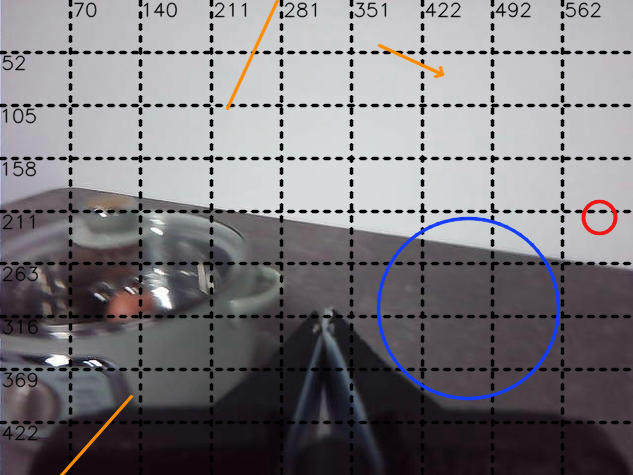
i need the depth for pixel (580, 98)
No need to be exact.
67 cm.

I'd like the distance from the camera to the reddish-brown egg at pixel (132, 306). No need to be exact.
44 cm.

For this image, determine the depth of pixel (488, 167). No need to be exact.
75 cm.

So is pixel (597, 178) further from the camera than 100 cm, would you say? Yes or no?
No.

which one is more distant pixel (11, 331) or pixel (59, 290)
Pixel (59, 290).

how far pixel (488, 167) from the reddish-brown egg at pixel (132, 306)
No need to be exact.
59 cm.

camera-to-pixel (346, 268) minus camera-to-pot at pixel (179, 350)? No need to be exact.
36 cm.

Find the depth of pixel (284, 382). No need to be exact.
9 cm.

